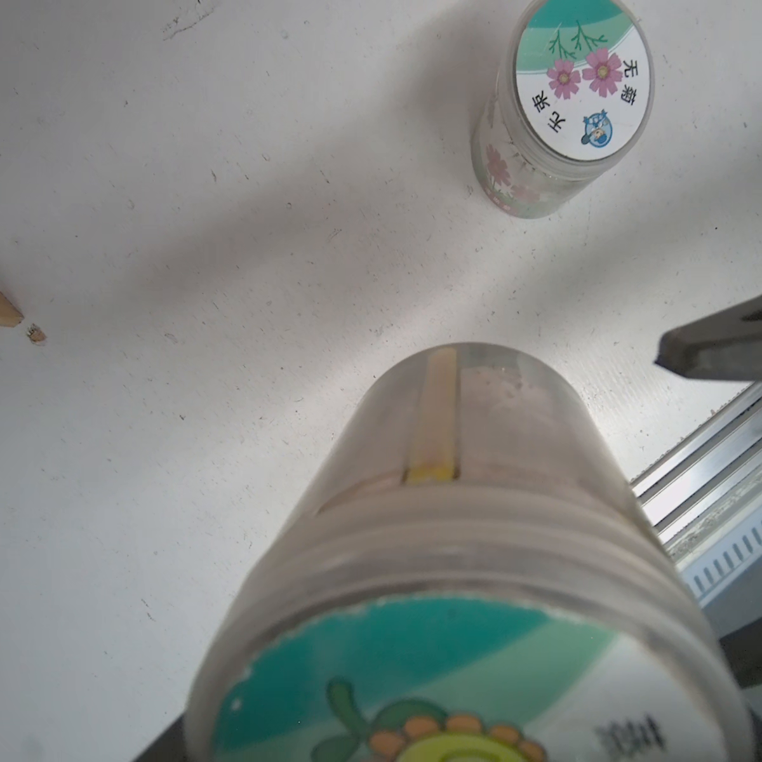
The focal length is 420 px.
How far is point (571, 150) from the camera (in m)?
0.22
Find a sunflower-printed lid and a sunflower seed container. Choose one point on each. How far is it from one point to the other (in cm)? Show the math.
Sunflower-printed lid: at (581, 51), depth ~ 21.6 cm
Sunflower seed container: at (569, 106), depth ~ 21.9 cm
Gap across the image ~ 2.5 cm
Depth gap = 21.9 - 21.6 = 0.3 cm
Straight-line distance = sqrt(gap across the image**2 + depth gap**2) = sqrt(2.5**2 + 0.3**2) = 2.5 cm
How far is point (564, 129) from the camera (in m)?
0.22
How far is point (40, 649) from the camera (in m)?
0.28
